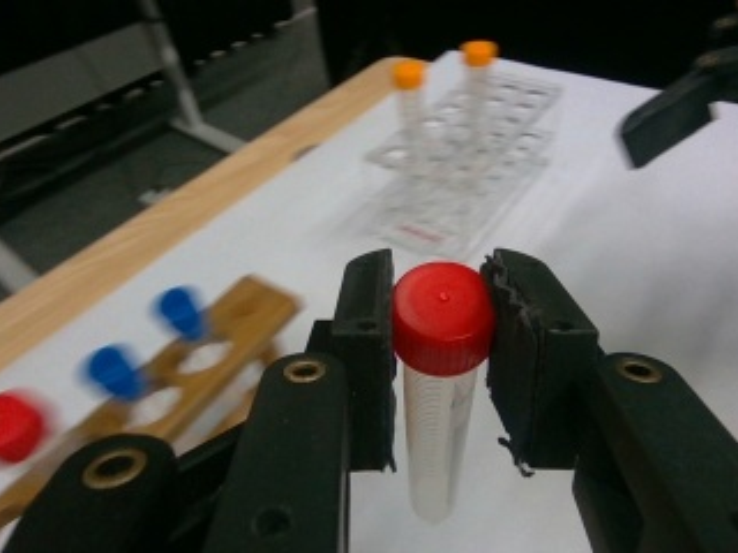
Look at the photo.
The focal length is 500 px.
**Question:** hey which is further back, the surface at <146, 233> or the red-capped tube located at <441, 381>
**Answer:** the surface at <146, 233>

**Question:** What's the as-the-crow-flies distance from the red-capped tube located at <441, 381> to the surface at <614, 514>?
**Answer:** 35 millimeters

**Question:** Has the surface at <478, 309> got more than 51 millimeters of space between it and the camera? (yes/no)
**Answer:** yes

